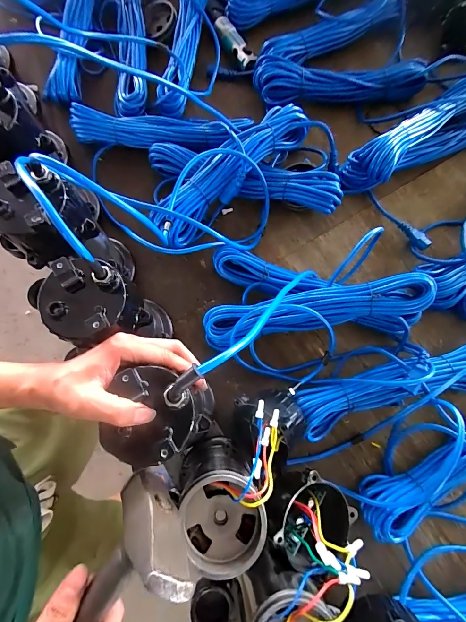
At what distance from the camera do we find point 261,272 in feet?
1.693

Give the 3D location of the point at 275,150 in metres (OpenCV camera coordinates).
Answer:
(0.081, -0.301, 0.587)

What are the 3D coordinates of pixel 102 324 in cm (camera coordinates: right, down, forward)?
(-12.4, 1.3, 29.9)

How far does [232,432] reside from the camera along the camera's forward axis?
484 millimetres

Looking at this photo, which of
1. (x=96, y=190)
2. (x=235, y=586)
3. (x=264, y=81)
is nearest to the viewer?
(x=96, y=190)

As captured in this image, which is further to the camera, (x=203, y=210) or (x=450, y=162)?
(x=450, y=162)

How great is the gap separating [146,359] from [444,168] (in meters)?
0.711

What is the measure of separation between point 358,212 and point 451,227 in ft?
0.578

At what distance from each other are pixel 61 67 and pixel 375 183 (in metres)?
0.656

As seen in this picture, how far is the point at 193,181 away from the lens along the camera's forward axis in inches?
20.67

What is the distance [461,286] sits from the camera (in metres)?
0.536

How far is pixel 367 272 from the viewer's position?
58.4 centimetres

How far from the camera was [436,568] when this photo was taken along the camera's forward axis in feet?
1.530

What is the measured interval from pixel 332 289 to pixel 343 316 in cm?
4.7

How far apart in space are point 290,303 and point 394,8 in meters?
0.733

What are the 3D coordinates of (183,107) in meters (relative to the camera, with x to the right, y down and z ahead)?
(-0.101, -0.413, 0.634)

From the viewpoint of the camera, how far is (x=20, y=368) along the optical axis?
29.6 centimetres

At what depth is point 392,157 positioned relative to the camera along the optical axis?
524 mm

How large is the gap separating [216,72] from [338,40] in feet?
0.942

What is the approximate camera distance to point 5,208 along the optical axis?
327 mm

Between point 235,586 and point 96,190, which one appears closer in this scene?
point 96,190

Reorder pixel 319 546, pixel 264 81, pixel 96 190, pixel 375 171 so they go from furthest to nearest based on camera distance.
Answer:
pixel 264 81 → pixel 375 171 → pixel 319 546 → pixel 96 190

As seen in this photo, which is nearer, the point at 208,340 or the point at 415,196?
the point at 208,340
